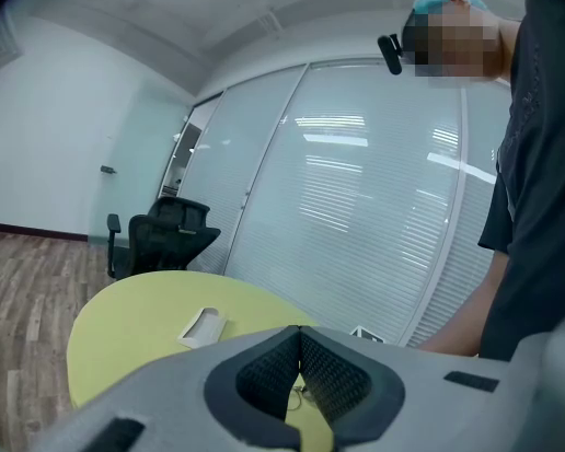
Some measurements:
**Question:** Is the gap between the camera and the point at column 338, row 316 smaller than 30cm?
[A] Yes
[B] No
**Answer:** [B] No

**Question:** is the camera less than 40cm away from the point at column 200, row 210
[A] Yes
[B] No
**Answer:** [B] No

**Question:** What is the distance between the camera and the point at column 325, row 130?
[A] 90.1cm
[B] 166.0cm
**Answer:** [A] 90.1cm

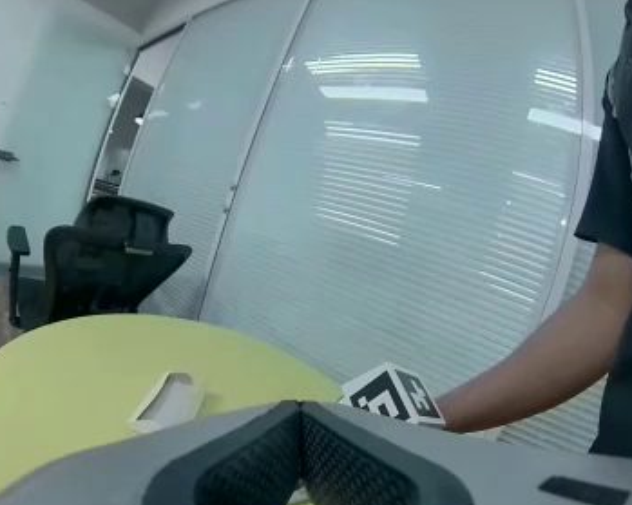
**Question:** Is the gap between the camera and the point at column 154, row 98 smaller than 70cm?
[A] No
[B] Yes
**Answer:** [A] No

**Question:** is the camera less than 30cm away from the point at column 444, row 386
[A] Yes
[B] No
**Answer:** [B] No

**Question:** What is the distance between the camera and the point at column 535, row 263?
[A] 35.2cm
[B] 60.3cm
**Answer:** [B] 60.3cm

